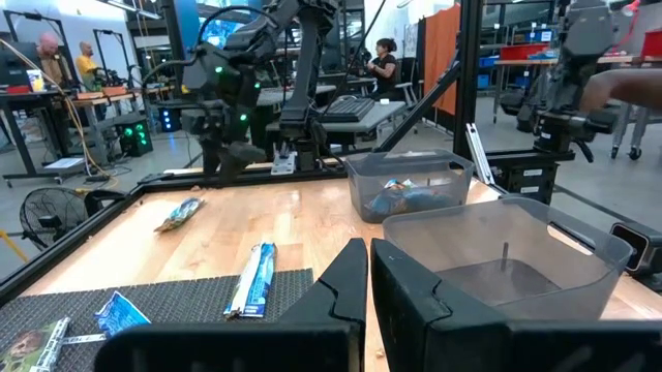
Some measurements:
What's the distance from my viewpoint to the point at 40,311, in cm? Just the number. 37.1
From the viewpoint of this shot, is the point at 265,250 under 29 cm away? no
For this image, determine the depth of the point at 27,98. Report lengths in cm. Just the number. 315.6
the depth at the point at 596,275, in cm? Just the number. 32.6
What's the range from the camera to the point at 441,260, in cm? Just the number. 40.6
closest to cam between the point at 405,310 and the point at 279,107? point at 405,310
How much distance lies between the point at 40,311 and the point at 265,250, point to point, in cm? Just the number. 25.4
